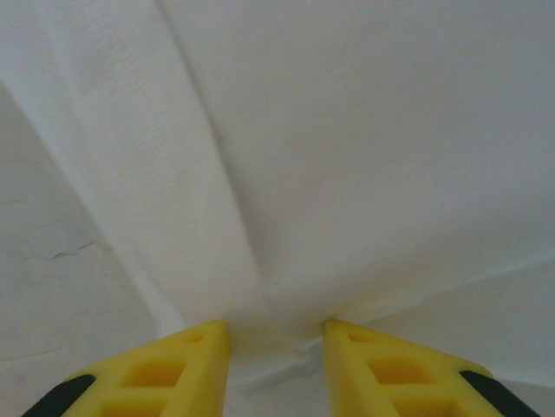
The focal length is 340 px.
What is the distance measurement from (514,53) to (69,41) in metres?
0.120

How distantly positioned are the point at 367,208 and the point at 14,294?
0.565 feet

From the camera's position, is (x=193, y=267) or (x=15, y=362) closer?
(x=193, y=267)

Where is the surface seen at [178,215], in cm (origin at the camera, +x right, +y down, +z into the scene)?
(-3.1, 0.2, 11.2)

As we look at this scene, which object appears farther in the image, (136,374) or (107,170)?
(107,170)

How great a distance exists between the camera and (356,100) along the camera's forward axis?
8.5cm

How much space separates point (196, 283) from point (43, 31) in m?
0.094

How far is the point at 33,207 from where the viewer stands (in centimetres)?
13.8

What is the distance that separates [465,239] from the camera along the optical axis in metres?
0.087

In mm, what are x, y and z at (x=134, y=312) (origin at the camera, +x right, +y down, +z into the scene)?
(-56, 42, 139)

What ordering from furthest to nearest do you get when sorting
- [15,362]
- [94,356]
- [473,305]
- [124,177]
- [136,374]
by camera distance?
1. [15,362]
2. [94,356]
3. [124,177]
4. [473,305]
5. [136,374]

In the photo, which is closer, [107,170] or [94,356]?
[107,170]

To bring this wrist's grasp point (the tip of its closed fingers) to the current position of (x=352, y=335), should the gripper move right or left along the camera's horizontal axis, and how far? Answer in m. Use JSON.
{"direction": "right", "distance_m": 0.018}

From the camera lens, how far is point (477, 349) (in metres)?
0.096

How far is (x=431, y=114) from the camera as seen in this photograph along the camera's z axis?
0.263 ft

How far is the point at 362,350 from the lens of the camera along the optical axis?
0.237 feet

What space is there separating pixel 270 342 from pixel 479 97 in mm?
92

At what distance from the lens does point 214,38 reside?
0.299 ft

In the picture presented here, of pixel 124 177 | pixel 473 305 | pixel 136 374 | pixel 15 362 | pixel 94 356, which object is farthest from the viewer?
pixel 15 362

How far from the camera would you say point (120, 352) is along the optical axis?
0.151 meters

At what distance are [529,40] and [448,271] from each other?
5.6 cm

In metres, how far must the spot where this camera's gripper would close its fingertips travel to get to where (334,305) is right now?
0.022

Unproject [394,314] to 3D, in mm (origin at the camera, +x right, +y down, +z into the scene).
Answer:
(36, 31, 101)

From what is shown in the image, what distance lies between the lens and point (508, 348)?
0.093 m

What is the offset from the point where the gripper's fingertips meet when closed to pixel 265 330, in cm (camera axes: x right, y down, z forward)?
(-0.3, 0.4, 1.9)

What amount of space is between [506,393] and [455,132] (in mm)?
54

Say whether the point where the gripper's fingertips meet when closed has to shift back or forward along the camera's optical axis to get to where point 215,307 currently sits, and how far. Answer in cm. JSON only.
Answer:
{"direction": "forward", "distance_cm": 2.3}
